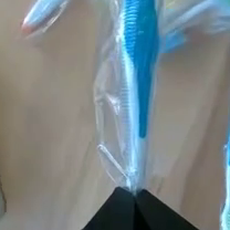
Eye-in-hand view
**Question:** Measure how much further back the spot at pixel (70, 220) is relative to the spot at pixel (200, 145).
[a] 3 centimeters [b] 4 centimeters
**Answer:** [b] 4 centimeters

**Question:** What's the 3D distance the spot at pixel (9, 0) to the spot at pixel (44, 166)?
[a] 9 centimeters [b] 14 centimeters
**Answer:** [b] 14 centimeters

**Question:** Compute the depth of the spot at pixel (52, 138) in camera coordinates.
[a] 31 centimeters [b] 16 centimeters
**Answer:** [a] 31 centimeters

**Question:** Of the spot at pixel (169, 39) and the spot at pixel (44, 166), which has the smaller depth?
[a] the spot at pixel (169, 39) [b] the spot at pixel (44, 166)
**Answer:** [a] the spot at pixel (169, 39)

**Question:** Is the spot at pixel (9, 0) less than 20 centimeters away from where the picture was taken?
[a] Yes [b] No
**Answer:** [b] No

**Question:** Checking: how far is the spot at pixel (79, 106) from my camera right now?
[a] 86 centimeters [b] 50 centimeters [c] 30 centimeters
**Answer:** [c] 30 centimeters

